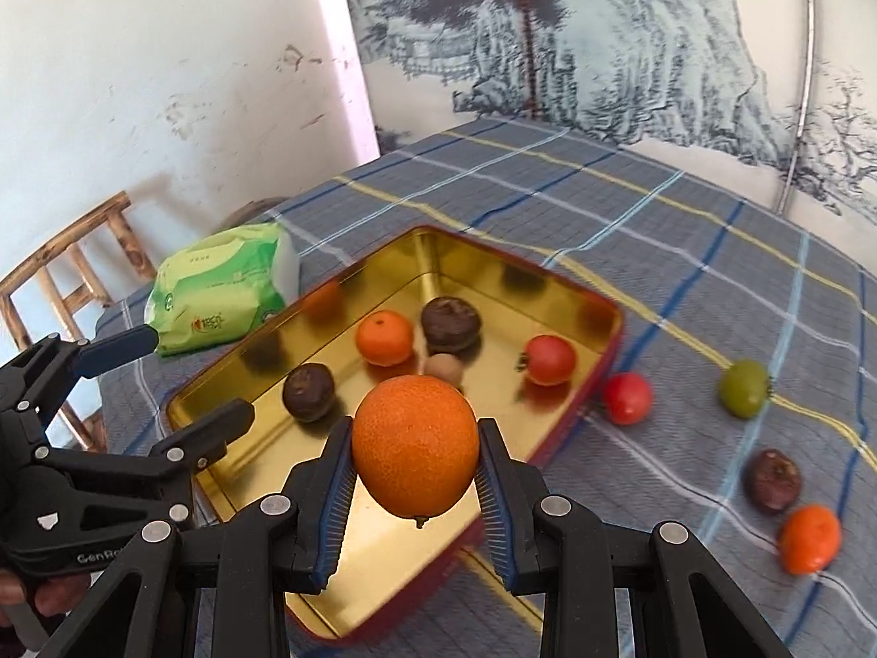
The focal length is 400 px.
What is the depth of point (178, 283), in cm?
29.4
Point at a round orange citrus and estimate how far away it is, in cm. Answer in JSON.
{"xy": [383, 335], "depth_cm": 26.1}
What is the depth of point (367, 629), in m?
0.127
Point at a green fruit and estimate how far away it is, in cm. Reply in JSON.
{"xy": [745, 386], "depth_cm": 18.8}
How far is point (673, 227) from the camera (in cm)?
36.1
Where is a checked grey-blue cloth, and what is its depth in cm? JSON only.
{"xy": [712, 282], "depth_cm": 29.3}
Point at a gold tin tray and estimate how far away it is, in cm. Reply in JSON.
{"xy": [391, 563], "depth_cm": 18.1}
